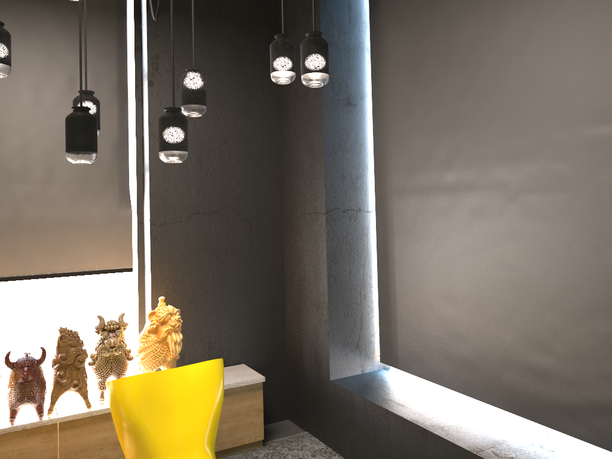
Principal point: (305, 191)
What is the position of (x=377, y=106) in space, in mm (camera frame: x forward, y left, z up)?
(4018, -543, 642)

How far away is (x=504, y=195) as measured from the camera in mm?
2992

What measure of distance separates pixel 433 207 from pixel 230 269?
5.53 feet

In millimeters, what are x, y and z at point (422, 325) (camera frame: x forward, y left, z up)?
(3597, -791, -913)

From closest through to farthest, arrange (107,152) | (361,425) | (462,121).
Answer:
(462,121) → (361,425) → (107,152)

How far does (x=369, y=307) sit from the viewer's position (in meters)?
4.02

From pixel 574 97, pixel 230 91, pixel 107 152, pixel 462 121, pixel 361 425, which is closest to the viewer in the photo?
pixel 574 97

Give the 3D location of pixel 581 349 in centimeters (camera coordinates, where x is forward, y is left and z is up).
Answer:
(260, -135, -78)

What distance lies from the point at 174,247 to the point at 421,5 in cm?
249

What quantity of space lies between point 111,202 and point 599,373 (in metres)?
3.32

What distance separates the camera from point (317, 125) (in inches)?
156

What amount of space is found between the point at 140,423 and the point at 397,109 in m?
2.58

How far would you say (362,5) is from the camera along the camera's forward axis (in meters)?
4.12

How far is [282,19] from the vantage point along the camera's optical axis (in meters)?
2.59

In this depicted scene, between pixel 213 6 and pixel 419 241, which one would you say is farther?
pixel 213 6

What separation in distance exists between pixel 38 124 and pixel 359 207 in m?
2.41

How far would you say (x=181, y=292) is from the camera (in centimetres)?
401

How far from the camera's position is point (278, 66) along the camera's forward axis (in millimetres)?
2525

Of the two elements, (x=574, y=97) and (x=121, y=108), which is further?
(x=121, y=108)

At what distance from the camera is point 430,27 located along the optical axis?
3.51m

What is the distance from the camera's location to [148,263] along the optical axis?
3.96 metres

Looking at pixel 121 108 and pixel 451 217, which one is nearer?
pixel 451 217

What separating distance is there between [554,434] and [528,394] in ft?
0.79
